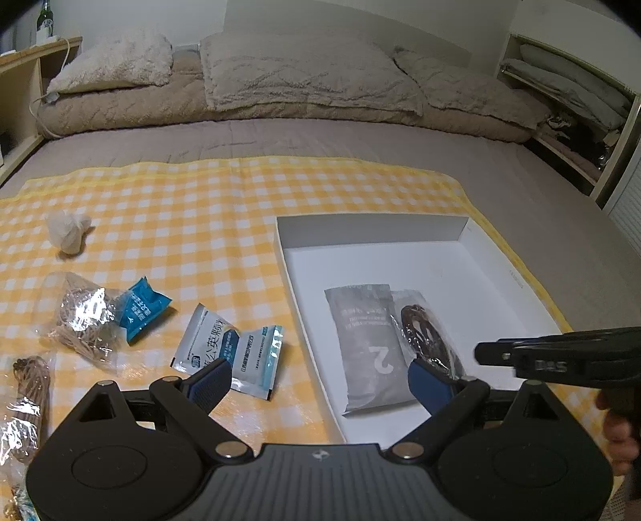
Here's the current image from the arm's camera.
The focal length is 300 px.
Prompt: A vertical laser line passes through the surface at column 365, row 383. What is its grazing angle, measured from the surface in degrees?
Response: 74 degrees

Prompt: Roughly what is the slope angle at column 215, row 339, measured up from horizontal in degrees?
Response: 33 degrees

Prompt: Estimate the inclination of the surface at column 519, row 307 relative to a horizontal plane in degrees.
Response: 84 degrees

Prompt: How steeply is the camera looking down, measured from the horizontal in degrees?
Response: 43 degrees

